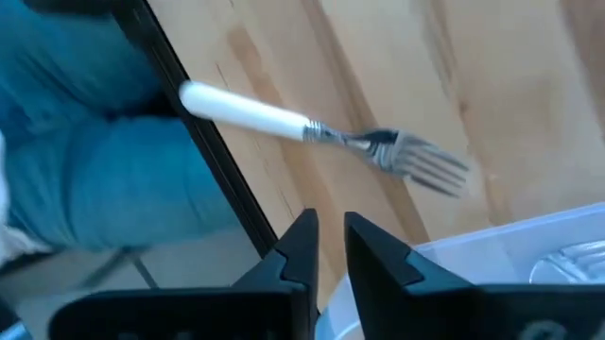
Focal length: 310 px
How much should the hand move up or down, in its own frame, to line up with the white-handled fork @ (312, 129)?
1.6 cm up
What's the camera depth reading for the white-handled fork @ (312, 129)?
17.5 cm
Which way, and how far, should the hand shift sideways to be centered on the white-handled fork @ (312, 129)?
0.8 cm left
